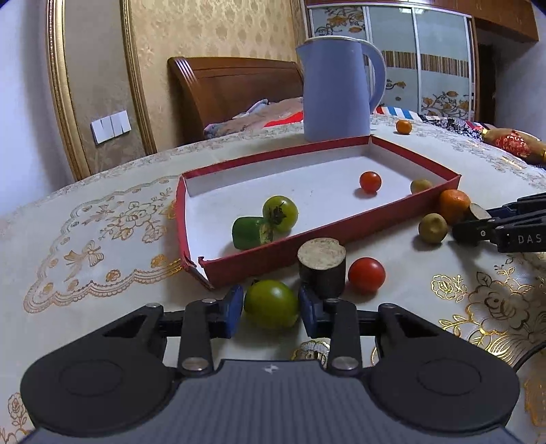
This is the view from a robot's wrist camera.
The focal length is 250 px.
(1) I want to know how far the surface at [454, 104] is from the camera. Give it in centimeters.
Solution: 250.7
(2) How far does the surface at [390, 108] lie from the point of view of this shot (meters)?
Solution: 2.006
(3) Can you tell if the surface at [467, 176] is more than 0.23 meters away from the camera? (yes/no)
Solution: yes
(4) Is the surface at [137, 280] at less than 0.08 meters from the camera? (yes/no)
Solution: no
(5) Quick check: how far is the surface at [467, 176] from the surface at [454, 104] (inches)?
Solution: 136.3
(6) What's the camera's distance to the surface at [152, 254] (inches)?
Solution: 9.4
